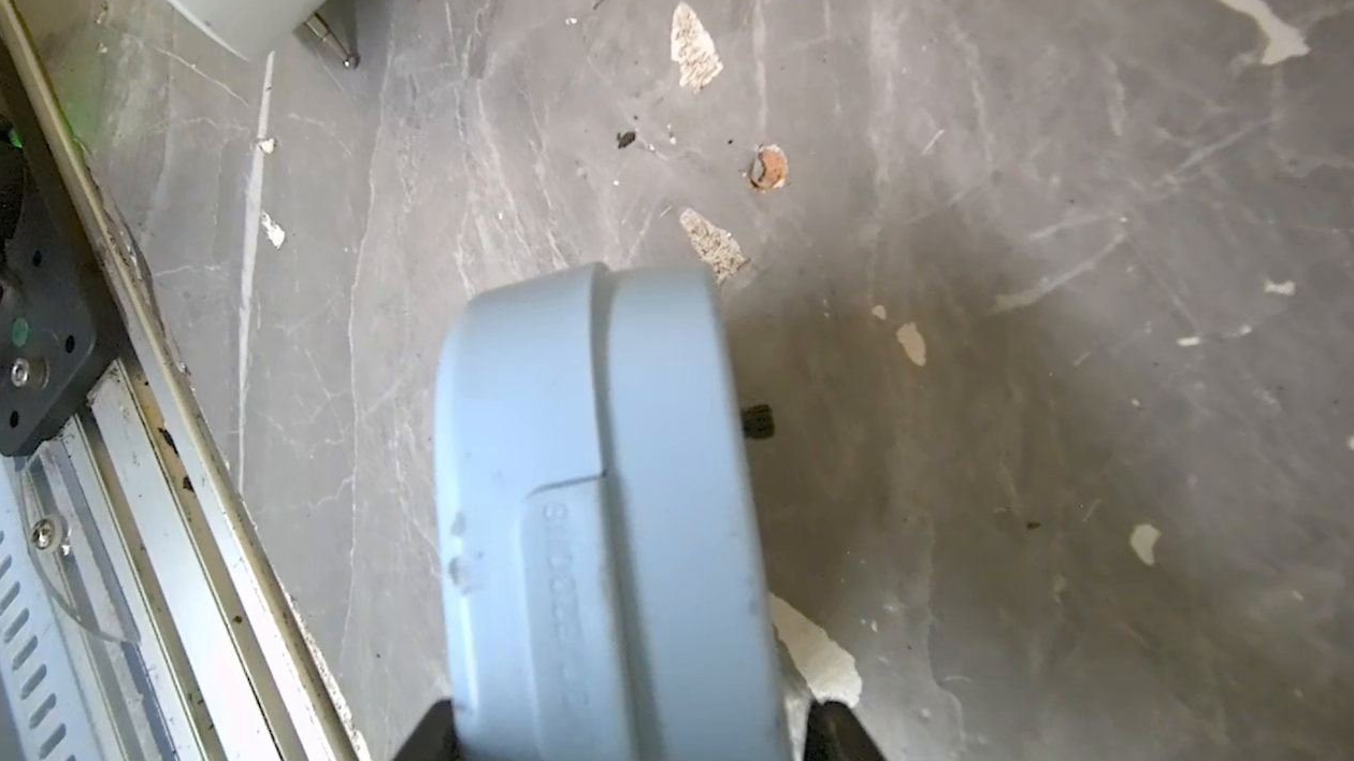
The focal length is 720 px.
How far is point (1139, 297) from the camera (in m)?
0.142
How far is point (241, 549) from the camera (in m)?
0.231
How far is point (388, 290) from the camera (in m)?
0.217
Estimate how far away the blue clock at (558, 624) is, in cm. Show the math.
Real size ≈ 3.7 cm
Edges: (446, 637), (763, 602)
Size in the image = sqrt((763 - 446)^2 + (637 - 602)^2) = 319 px
Depth = focal length * real size / size in the image = 720 * 3.7 / 319 = 8.4 cm
